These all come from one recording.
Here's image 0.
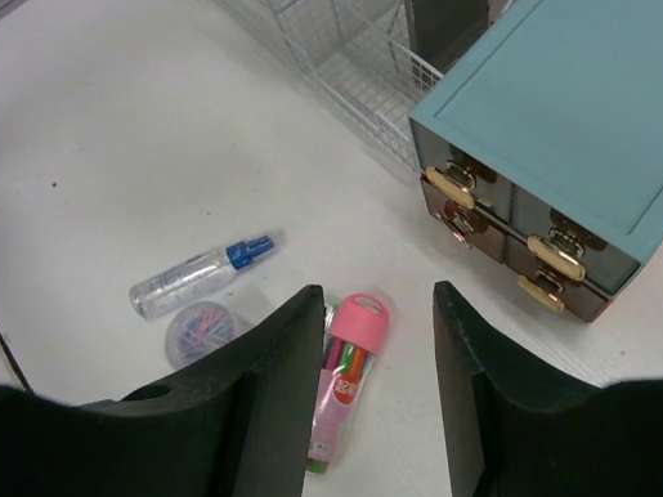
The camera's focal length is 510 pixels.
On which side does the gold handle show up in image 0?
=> right
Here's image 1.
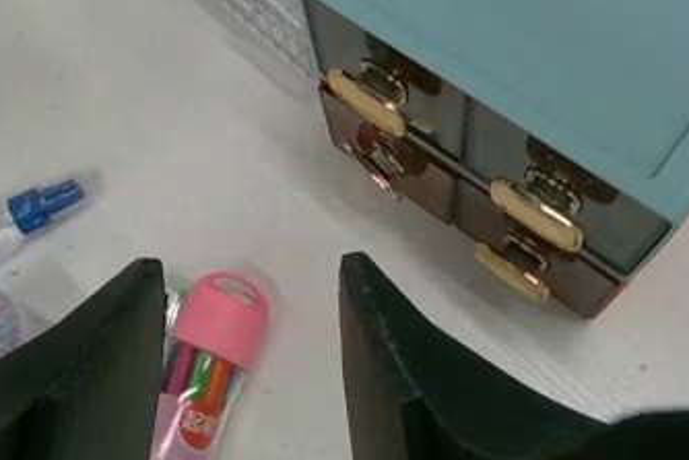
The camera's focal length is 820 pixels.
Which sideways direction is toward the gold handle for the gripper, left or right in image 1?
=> right
